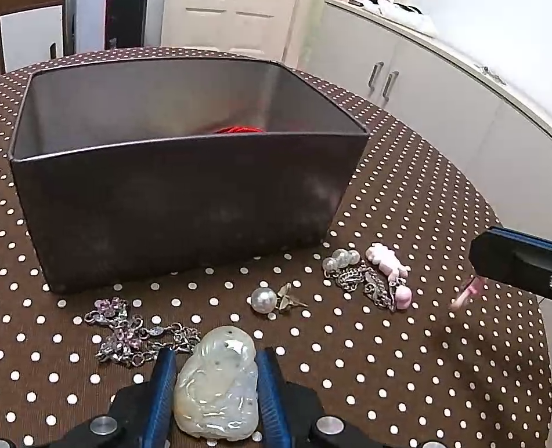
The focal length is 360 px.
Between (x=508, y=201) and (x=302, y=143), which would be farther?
(x=508, y=201)

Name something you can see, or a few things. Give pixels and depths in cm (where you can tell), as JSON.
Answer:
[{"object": "pearl-and-pink-charm bracelet", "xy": [372, 273]}, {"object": "silver flower bracelet", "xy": [132, 331]}, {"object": "grey box", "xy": [181, 197], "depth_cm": 12.7}, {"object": "pale carved jade pendant", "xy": [216, 394], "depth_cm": 10.6}, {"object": "pearl earring", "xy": [277, 299], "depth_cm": 14.9}]

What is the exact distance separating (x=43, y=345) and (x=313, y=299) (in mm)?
120

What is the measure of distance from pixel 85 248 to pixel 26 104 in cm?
6.9

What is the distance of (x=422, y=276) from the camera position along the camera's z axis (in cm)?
19.8

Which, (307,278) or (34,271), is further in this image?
(307,278)

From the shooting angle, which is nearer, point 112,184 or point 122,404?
point 122,404

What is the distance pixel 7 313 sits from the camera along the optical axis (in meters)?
0.113

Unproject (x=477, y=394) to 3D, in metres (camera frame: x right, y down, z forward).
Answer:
(0.107, 0.080, 0.145)

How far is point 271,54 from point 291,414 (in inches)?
96.32

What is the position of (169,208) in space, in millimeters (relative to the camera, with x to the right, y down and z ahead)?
(-39, -6, 128)

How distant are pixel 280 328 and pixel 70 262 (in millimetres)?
91

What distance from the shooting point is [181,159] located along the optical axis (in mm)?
115

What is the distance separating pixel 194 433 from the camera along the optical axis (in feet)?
0.330

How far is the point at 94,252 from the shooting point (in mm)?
124

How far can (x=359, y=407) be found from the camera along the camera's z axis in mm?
128

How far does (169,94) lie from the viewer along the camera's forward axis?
0.619 feet

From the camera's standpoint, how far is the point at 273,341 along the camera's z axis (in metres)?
0.141
